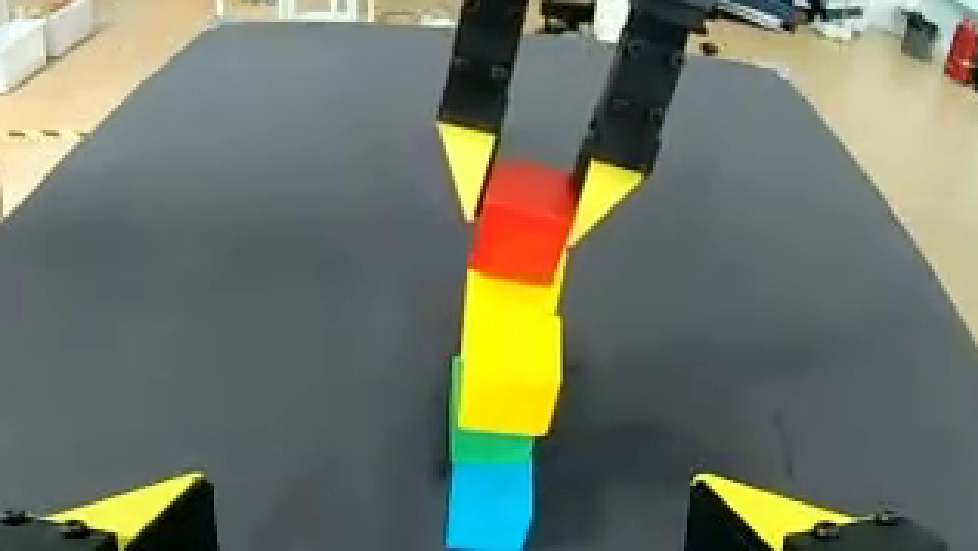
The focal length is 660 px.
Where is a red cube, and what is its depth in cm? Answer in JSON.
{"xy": [527, 202], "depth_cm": 21.8}
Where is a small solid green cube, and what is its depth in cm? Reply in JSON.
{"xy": [471, 447], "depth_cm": 23.1}
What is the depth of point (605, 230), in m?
0.418
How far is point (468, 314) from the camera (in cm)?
21.6
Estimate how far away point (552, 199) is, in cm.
22.4
